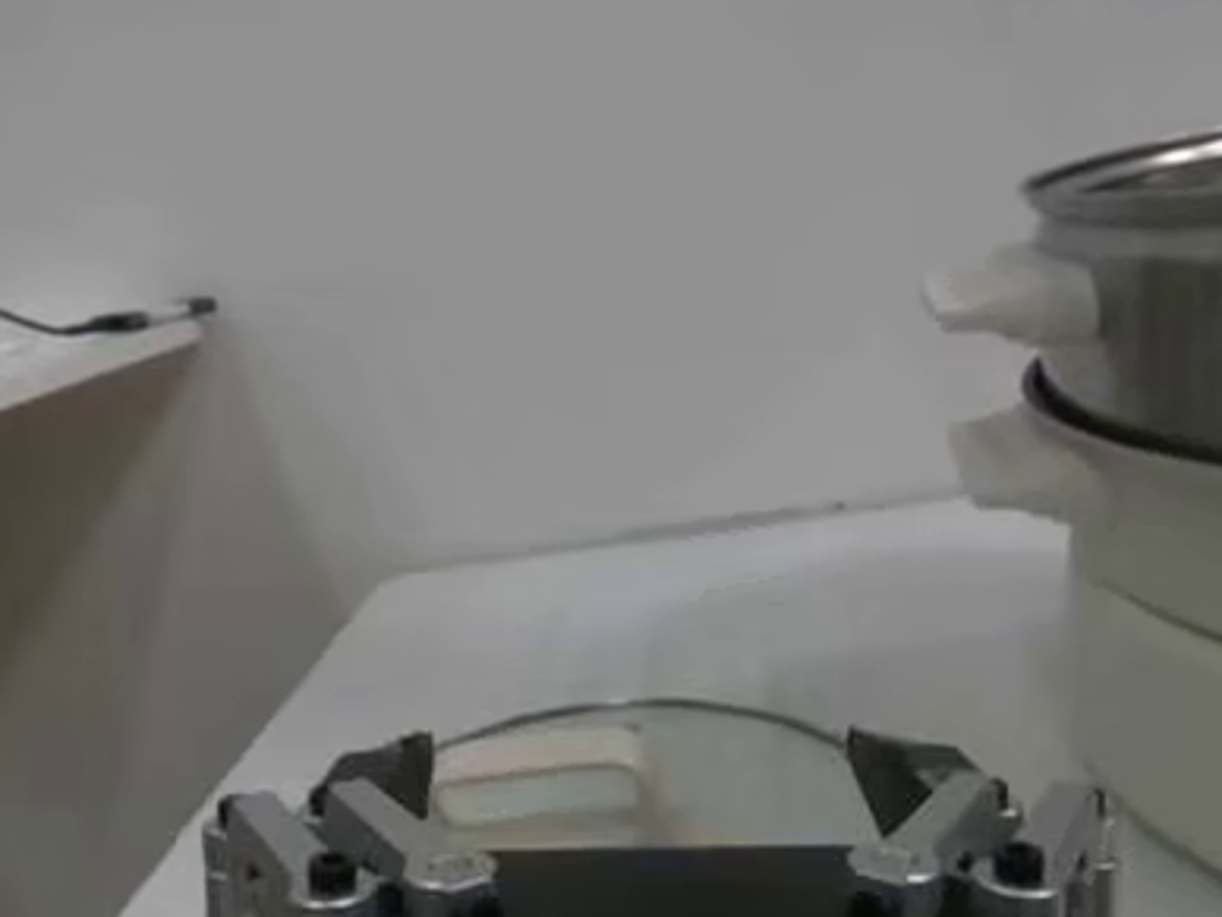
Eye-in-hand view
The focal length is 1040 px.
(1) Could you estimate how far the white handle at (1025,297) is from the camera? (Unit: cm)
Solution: 31.7
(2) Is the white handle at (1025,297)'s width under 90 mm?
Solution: yes
